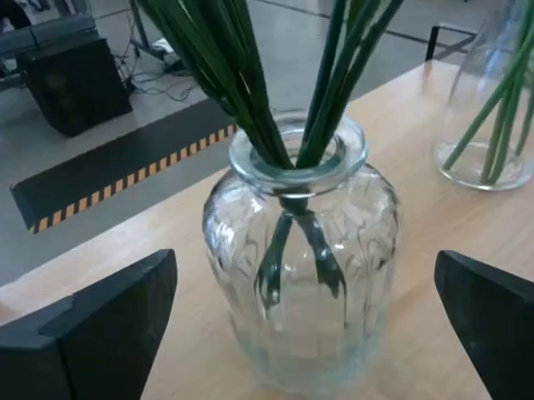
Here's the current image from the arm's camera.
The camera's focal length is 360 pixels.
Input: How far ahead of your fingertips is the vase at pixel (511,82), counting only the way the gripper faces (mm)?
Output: 87
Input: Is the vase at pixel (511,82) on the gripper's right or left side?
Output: right
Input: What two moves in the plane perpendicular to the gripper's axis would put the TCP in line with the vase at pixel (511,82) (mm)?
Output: right: 104 / up: 51
